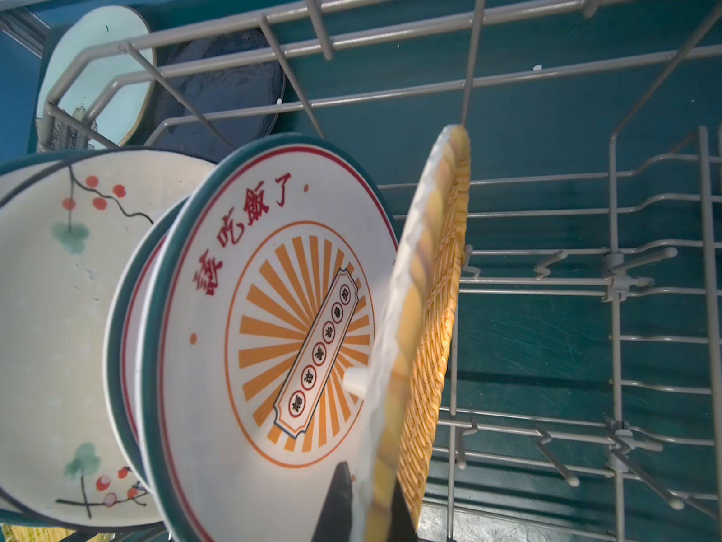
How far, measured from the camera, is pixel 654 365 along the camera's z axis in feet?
0.71

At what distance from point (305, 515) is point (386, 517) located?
0.10 metres

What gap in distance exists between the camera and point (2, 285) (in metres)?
0.13

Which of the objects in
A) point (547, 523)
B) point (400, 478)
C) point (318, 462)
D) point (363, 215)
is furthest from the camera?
point (547, 523)

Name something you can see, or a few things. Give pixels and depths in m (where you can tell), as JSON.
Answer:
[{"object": "yellow woven plate", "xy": [433, 290]}, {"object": "white sunburst plate", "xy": [289, 329], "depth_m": 0.146}]

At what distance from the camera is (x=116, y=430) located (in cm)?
10.4

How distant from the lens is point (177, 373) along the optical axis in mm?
93

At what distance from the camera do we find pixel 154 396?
8.5 cm

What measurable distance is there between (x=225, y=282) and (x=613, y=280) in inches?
9.91

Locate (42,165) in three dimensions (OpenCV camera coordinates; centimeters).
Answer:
(-14.3, -4.4, 14.1)

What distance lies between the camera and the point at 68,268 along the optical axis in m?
0.15

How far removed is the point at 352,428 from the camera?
0.18 metres

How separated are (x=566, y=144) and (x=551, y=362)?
0.541ft

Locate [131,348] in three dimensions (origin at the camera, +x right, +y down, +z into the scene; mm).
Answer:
(-87, 28, 113)

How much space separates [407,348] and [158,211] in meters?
0.17

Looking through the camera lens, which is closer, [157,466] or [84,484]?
[157,466]

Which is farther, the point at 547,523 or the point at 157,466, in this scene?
the point at 547,523

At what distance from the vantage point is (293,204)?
0.14m
